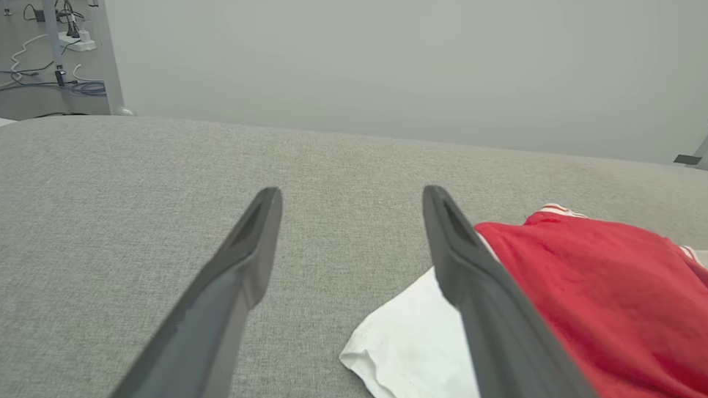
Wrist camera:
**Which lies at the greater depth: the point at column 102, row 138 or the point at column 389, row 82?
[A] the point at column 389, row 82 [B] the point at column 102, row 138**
A

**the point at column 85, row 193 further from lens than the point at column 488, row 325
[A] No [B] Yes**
B

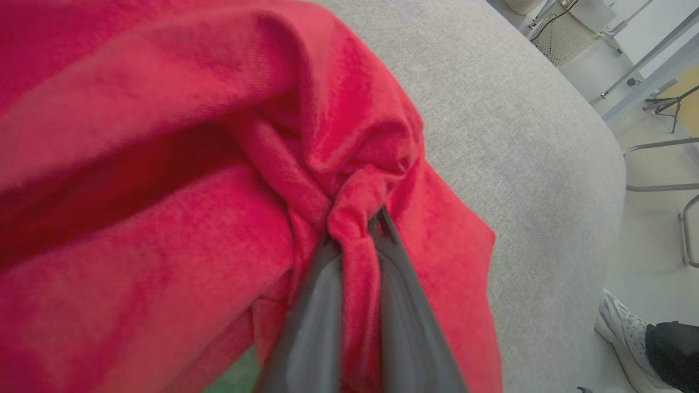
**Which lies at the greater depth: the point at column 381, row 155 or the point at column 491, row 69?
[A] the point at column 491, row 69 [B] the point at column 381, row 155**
A

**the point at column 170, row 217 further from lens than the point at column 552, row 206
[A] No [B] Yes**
A

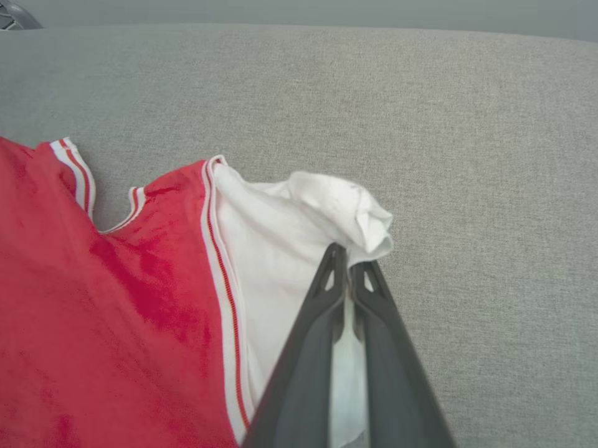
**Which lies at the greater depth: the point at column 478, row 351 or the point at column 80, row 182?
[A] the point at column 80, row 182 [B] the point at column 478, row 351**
A

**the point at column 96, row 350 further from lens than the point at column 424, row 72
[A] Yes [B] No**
B

